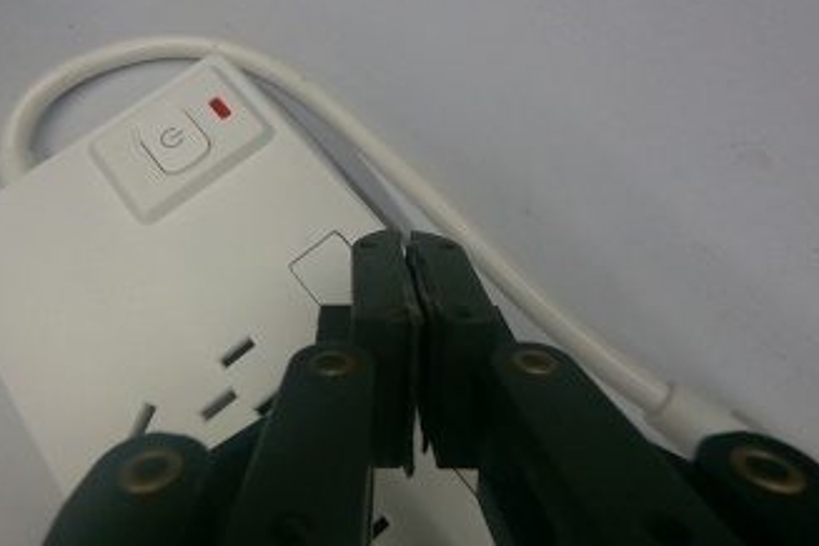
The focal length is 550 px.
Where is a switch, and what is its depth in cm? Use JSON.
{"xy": [174, 139], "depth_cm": 12.8}
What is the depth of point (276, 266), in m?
0.12
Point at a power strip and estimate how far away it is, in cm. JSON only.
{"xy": [144, 269], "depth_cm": 12.0}
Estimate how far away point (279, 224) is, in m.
0.12
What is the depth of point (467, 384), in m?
0.07
